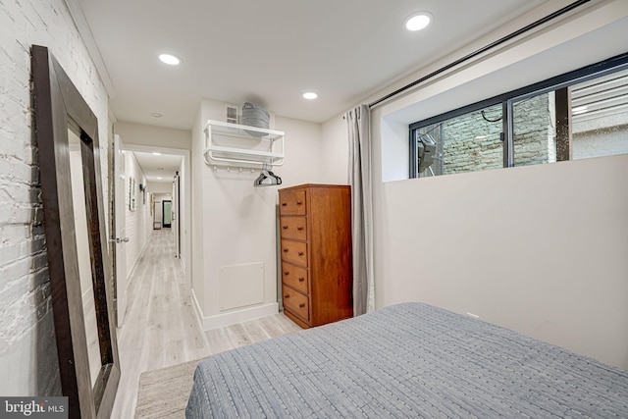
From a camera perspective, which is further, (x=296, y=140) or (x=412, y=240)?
(x=296, y=140)

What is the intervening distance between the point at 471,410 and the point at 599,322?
1228 millimetres

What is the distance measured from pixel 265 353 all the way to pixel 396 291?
178 centimetres

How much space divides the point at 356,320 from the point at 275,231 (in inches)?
78.4

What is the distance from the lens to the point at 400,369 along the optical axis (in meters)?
1.03

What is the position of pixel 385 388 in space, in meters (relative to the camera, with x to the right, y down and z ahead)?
(0.25, 0.62, 0.91)

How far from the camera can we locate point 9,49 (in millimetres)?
873

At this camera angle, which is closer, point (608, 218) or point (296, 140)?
point (608, 218)

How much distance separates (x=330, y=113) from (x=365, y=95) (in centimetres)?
58

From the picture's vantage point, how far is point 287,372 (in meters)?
1.01

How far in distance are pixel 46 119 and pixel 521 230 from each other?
252cm

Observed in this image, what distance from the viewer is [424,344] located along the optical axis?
4.00ft

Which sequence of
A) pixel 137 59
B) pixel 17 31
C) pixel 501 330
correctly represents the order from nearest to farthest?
pixel 17 31 → pixel 501 330 → pixel 137 59

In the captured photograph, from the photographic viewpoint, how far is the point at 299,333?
1.34 meters

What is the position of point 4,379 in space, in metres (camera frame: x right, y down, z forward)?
(-0.90, 0.49, 0.77)

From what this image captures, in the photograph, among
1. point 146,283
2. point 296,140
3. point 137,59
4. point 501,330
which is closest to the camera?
point 501,330

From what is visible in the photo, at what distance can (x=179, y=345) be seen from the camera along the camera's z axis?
2506 millimetres

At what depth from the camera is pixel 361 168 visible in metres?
2.79

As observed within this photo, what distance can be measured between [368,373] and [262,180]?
2.38 metres

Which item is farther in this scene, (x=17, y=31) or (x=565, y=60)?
(x=565, y=60)

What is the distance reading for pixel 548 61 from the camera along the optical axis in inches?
66.2

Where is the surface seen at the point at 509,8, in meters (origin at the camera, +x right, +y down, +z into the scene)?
(1.19, -1.23, 1.61)

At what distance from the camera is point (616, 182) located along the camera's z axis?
137 centimetres
